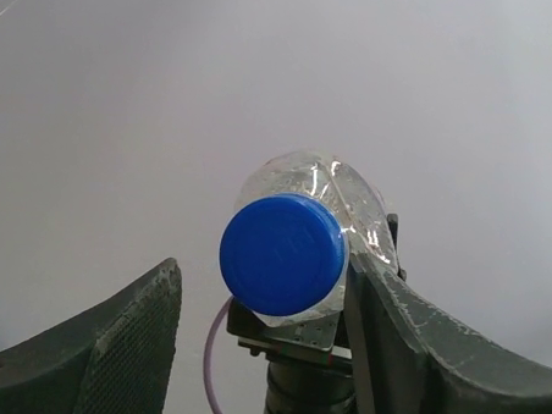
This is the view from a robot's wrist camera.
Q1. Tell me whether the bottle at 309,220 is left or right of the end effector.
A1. Confirmed: right.

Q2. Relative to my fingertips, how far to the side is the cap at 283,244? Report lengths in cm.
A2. Around 0.5 centimeters to the right.

